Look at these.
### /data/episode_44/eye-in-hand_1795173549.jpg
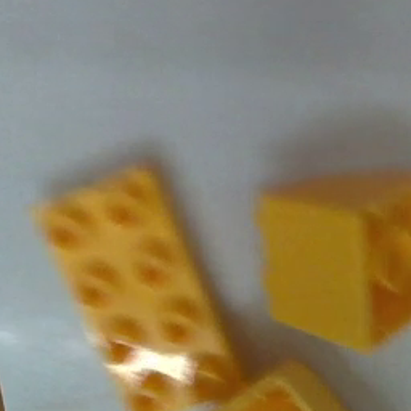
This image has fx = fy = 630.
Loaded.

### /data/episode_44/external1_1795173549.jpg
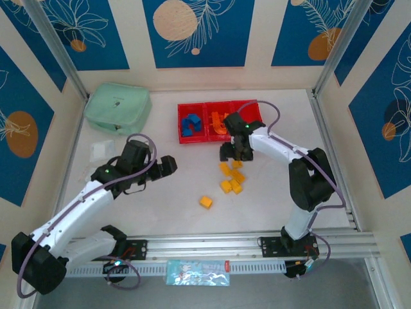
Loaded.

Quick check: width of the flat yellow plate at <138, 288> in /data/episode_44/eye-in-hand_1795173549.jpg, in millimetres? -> I'd estimate 33 mm.
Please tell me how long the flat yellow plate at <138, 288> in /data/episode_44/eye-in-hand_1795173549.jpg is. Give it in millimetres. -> I'd put the flat yellow plate at <138, 288> in /data/episode_44/eye-in-hand_1795173549.jpg at 63 mm.
